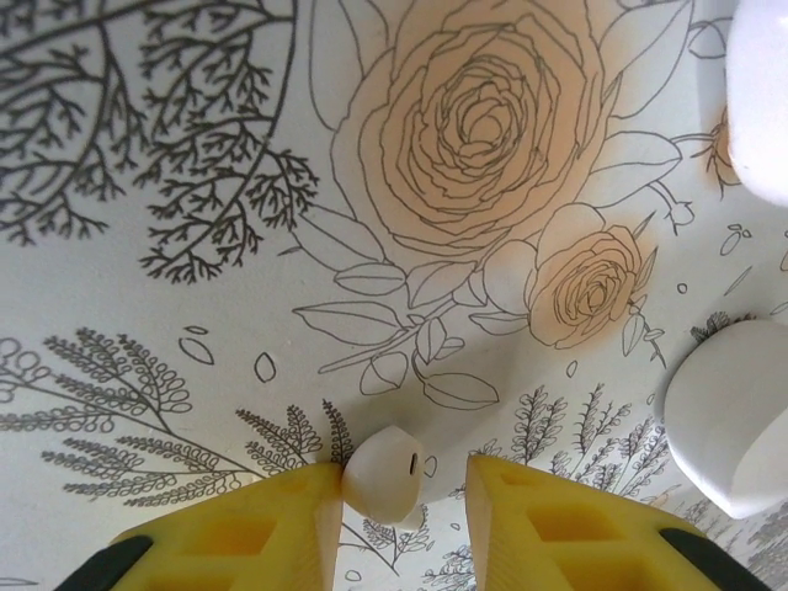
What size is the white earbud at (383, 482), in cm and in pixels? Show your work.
True span ≈ 1.7 cm
Edge pixels: (361, 514), (414, 439)
Apparent span = sqrt((414 - 361)^2 + (514 - 439)^2) = 92 px
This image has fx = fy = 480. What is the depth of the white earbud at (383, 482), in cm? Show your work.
Depth = focal length * true span / apparent span = 480 * 1.7 / 92 = 8.9 cm
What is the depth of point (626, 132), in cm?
7.5
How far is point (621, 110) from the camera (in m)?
0.07
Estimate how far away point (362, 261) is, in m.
0.07
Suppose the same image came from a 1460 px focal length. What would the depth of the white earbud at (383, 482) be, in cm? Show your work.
Depth = focal length * true span / apparent span = 1460 * 1.7 / 92 = 27.0 cm
